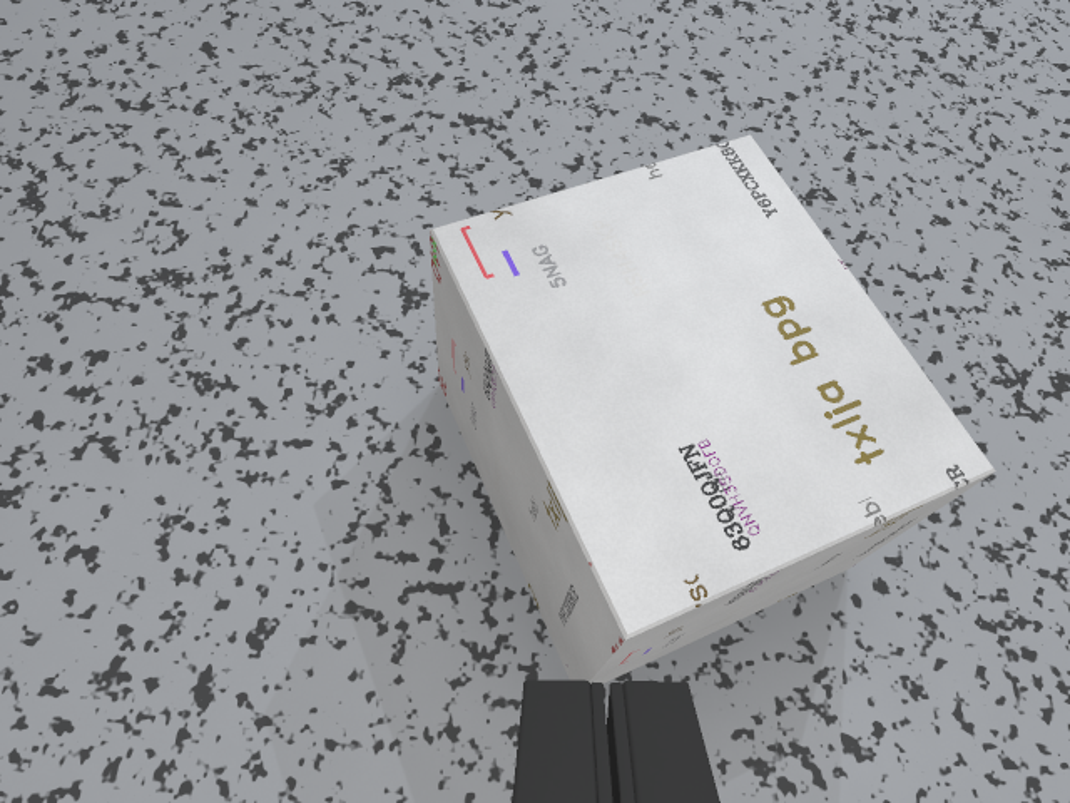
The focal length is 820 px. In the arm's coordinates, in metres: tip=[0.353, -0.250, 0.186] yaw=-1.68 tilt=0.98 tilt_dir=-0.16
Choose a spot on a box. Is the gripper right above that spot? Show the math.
Box: at (681, 402)
Spot straight below the gripper: (534, 773)
Error right in the image: about 0.029 m
Error up in the image: about 0.080 m
Image right, in the arm's axes = (cos(yaw), sin(yaw)) = (cos(-1.68), sin(-1.68)) = (-0.109, -0.994)
Image up, in the arm's axes = (-sin(yaw), cos(yaw)) = (0.994, -0.109)
Move = error right * image right + error up * image up = 0.029 * (-0.109, -0.994) + 0.080 * (0.994, -0.109) = (0.076, -0.038) m
Goal = tip + move = (0.353, -0.250) + (0.076, -0.038) = (0.429, -0.288) m
Length of the move = sqrt(0.076^2 + (-0.038)^2) = 0.085 m
Lined up (within 0.02 m)? 0.085 >= 0.02, so no
